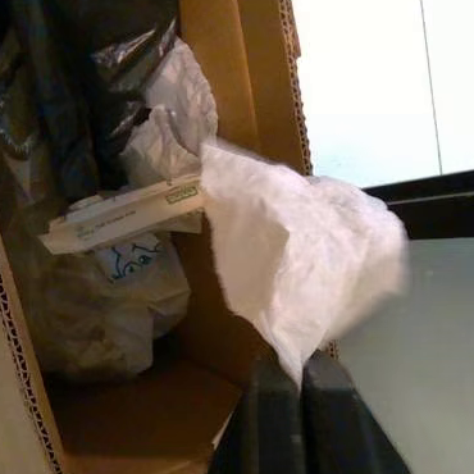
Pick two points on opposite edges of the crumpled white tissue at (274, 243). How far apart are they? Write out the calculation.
Real span ≈ 3.7 cm
Endpoints: (222, 291), (342, 182)
Span in pixels = √((342 − 222)² + (291 − 182)²) = 162 px
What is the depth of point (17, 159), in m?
0.355
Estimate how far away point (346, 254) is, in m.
0.104
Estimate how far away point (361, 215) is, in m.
0.111
